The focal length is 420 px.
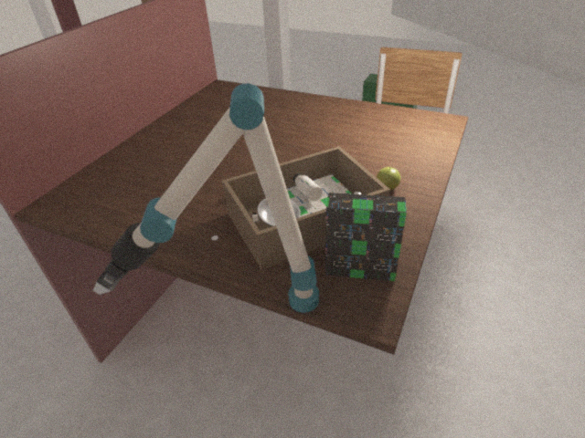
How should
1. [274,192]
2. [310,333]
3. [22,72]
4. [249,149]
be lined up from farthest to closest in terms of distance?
[310,333]
[22,72]
[274,192]
[249,149]

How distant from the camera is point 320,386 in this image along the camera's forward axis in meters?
1.695

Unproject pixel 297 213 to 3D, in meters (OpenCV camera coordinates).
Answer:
(0.013, -0.016, 1.106)

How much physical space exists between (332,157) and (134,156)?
2.426 feet

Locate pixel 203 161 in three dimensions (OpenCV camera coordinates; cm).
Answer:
(-14.3, -9.2, 67.3)

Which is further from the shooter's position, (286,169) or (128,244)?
(286,169)

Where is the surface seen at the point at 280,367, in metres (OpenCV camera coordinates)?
(-0.052, 0.625, 1.768)

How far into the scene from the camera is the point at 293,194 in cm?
120.0

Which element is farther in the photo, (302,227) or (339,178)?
(339,178)

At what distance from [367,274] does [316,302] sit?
154 mm

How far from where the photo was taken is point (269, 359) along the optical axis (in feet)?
5.905

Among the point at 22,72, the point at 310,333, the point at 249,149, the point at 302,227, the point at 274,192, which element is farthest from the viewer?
the point at 310,333

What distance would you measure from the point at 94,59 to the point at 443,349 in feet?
5.768

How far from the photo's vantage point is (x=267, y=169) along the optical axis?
0.723 metres

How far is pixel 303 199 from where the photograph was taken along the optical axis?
1182mm

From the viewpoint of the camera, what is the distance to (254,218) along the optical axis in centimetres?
121.3

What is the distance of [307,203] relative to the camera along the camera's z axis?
1168 millimetres

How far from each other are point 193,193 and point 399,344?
1.422 m

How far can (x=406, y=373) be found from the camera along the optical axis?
1.722 m

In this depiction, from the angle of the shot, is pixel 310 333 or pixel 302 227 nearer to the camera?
pixel 302 227

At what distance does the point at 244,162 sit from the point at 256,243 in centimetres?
51.6

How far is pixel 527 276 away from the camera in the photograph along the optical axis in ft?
6.863

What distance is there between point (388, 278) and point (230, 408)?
98.2 centimetres
